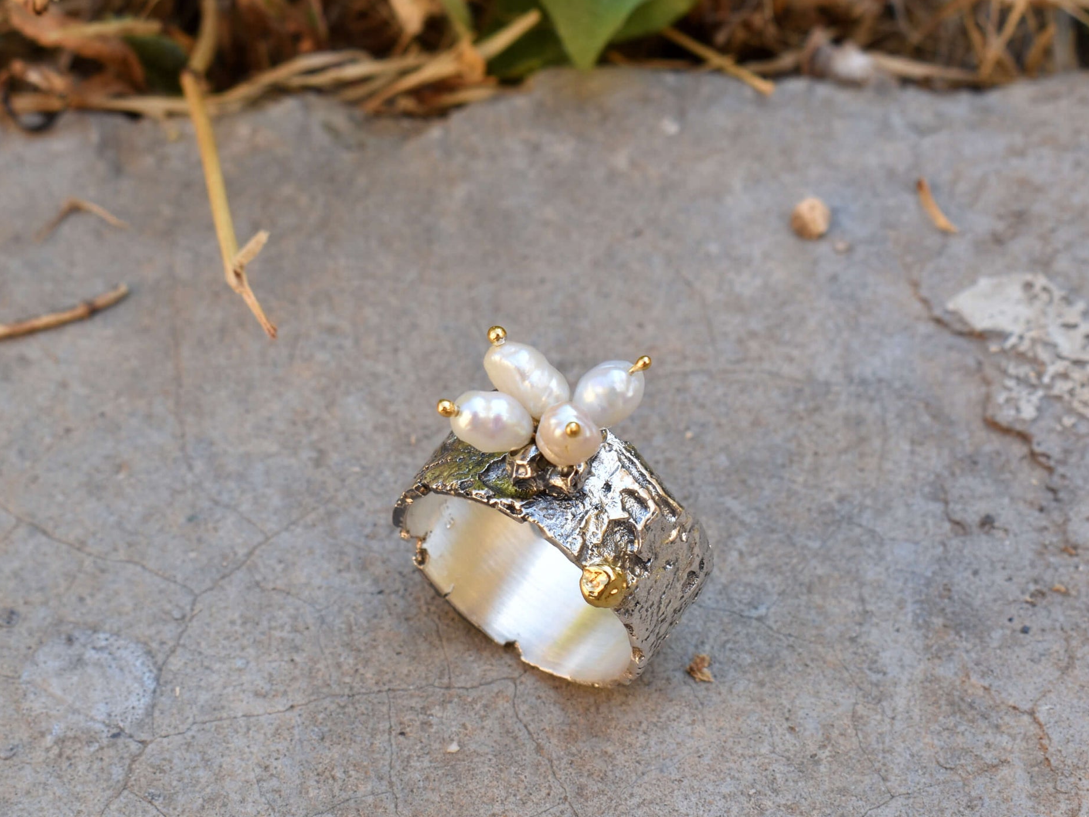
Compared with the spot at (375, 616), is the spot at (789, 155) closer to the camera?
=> no
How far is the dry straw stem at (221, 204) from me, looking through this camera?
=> 147 millimeters
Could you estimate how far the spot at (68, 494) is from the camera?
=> 144 millimeters
